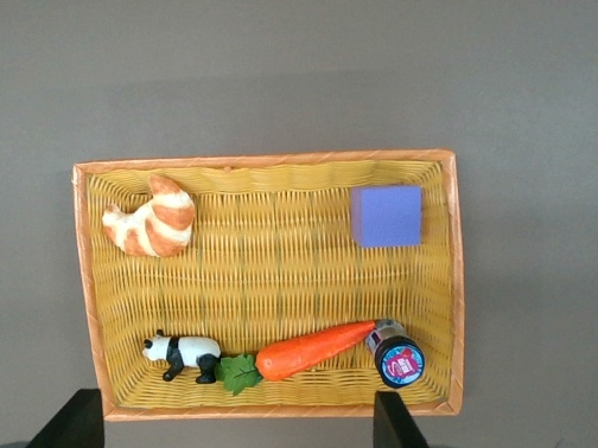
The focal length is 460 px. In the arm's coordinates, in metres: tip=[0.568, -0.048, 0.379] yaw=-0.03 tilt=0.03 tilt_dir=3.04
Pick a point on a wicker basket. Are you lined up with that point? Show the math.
Wicker basket: pixel (272, 268)
Spot straight below the gripper: (268, 269)
Error right in the image ≈ 0.004 m
Error up in the image ≈ 0.002 m
Image right, in the arm's axes = (cos(yaw), sin(yaw)) = (cos(-0.03), sin(-0.03)) = (1.000, -0.030)
Image up, in the arm's axes = (-sin(yaw), cos(yaw)) = (0.030, 1.000)
Move = error right · image right + error up · image up = 0.004 · (1.000, -0.030) + 0.002 · (0.030, 1.000) = (0.004, 0.002) m
Goal = tip + move = (0.568, -0.048) + (0.004, 0.002) = (0.572, -0.046) m
Distance to move = √(0.004² + 0.002²) = 0.004 m
Lined up (within 0.02 m)? 0.004 < 0.02, so yes
